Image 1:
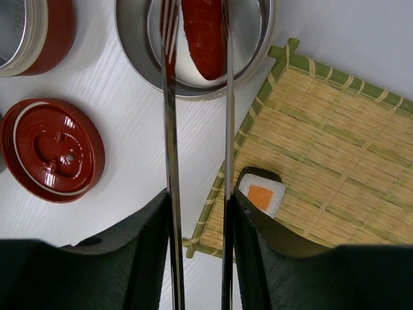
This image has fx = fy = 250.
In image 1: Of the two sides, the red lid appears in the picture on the left.
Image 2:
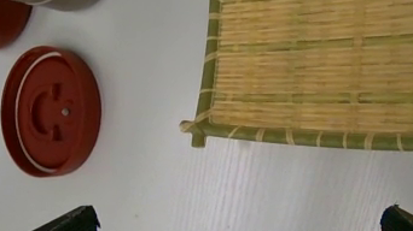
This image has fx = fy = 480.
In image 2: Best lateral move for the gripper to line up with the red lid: left.
